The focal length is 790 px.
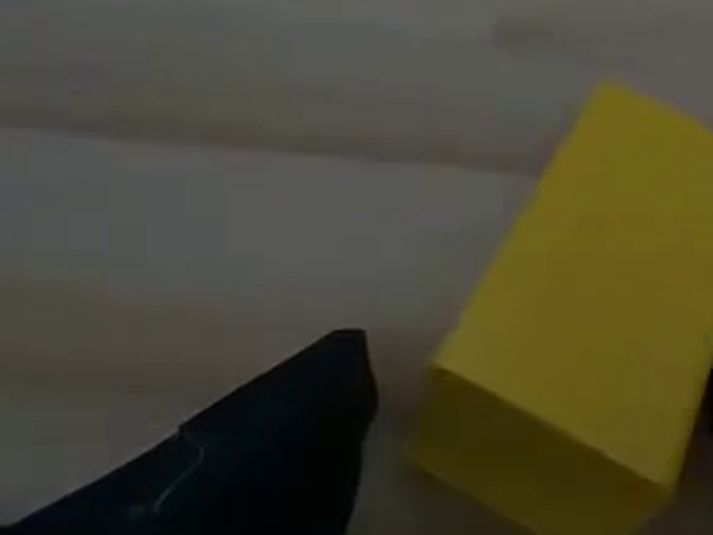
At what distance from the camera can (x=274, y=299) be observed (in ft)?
0.370

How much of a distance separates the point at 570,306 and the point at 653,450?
0.059 feet

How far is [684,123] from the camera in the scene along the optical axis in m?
0.104

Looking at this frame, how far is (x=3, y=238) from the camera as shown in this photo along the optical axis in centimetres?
11.9

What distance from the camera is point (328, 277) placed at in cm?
11.3

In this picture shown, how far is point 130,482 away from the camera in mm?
69

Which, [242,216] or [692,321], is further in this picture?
[242,216]

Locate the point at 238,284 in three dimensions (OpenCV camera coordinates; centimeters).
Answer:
(-1.6, 0.2, 11.4)

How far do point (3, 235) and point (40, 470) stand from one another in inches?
1.30

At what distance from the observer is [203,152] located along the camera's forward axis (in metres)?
0.119

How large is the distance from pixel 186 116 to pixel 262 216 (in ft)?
0.064

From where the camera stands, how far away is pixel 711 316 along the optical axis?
3.53 inches

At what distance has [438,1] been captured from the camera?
0.399 feet

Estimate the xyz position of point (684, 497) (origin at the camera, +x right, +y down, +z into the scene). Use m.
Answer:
(0.043, 0.030, 0.101)

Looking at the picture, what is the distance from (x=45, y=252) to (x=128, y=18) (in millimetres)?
38

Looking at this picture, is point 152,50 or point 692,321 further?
point 152,50

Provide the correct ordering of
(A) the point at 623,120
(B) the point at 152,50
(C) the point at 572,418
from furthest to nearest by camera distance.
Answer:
(B) the point at 152,50 > (A) the point at 623,120 > (C) the point at 572,418

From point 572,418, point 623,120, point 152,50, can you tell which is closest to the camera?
point 572,418

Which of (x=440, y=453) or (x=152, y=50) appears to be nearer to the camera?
(x=440, y=453)

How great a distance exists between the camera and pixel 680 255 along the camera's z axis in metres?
0.093

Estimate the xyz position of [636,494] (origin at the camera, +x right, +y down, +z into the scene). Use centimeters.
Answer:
(3.0, 2.5, 8.4)

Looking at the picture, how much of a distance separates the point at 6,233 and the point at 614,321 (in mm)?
85

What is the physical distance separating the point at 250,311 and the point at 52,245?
0.030 metres
